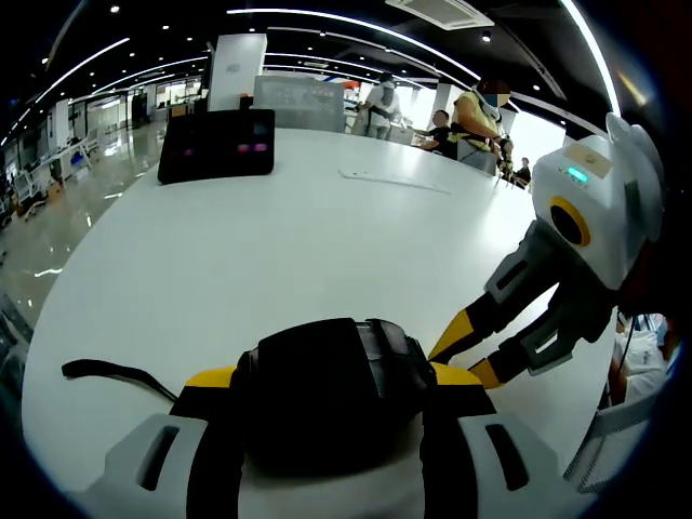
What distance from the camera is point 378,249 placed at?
10.90 inches

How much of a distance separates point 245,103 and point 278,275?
5.20 metres

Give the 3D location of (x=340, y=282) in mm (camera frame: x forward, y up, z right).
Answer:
(223, -18, -1)

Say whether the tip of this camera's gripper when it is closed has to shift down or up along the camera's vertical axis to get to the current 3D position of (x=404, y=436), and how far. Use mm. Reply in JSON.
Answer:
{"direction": "down", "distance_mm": 55}

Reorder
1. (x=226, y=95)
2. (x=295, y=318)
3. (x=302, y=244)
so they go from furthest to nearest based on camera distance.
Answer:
(x=226, y=95) → (x=302, y=244) → (x=295, y=318)

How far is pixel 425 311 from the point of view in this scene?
0.21 metres

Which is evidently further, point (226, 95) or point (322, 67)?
point (322, 67)

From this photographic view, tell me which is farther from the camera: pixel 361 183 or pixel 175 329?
pixel 361 183

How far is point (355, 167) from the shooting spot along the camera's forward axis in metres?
0.53

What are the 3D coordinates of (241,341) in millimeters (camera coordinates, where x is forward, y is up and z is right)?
(155, -58, -75)

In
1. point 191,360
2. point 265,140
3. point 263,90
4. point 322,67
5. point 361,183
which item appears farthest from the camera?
point 322,67

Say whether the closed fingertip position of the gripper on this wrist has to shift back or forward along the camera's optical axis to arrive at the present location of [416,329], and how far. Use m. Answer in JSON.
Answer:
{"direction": "forward", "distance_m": 0.079}

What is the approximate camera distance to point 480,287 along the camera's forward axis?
0.26m

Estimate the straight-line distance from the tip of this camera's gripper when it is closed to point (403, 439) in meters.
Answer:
0.07

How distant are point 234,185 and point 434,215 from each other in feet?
1.19

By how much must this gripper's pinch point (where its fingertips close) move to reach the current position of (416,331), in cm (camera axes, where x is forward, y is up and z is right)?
(7.8, -0.2, 6.4)

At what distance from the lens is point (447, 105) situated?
14.670 feet

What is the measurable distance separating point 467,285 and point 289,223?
0.24 metres

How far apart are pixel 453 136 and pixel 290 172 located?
1.41m

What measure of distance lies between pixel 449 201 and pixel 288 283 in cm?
44.5

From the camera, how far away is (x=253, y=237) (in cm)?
25.0

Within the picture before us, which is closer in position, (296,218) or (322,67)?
(296,218)

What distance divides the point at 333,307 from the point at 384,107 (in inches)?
115.11

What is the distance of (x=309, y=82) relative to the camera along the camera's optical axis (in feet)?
2.77

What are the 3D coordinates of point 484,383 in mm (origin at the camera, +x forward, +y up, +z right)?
(113, -77, 93)

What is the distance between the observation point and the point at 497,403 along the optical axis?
140mm

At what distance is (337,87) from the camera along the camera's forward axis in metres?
0.90
